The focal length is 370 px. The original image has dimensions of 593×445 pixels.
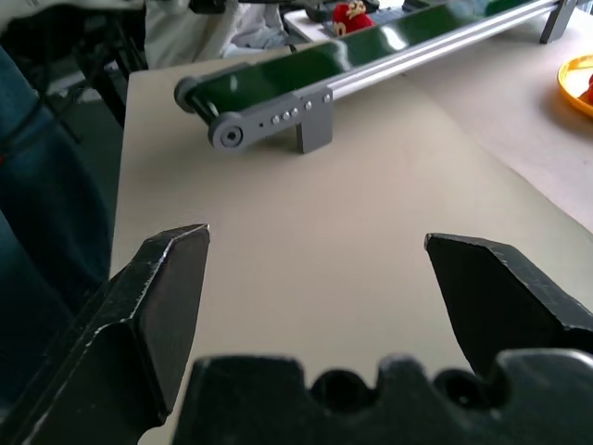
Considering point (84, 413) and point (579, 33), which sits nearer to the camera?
point (84, 413)

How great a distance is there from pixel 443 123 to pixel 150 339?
0.433 m

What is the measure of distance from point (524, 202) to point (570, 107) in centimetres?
20.8

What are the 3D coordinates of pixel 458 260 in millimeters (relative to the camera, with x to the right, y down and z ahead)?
(40, 9, 89)

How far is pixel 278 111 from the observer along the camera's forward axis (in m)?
0.354

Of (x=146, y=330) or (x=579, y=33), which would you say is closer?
(x=146, y=330)

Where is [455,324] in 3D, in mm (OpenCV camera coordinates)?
(40, 26, 91)

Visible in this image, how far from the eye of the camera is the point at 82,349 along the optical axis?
5.5cm

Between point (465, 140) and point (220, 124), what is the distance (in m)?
0.265

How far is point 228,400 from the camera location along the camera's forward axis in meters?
0.046

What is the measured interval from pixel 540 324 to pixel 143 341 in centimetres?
6.8

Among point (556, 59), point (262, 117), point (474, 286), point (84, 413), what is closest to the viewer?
point (84, 413)

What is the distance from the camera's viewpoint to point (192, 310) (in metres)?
0.085

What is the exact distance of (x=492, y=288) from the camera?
7.5cm

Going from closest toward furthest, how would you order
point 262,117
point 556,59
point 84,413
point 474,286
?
point 84,413, point 474,286, point 262,117, point 556,59

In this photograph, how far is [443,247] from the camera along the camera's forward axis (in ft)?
0.318

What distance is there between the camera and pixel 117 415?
6.0cm

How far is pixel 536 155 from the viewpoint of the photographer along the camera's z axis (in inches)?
14.95

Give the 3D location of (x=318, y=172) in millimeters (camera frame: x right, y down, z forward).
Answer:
(25, -49, 375)

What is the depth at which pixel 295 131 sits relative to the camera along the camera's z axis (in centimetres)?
43.3

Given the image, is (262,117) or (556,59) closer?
(262,117)

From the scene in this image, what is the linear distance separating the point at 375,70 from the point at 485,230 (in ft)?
0.717

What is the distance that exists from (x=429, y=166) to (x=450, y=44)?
21.1cm
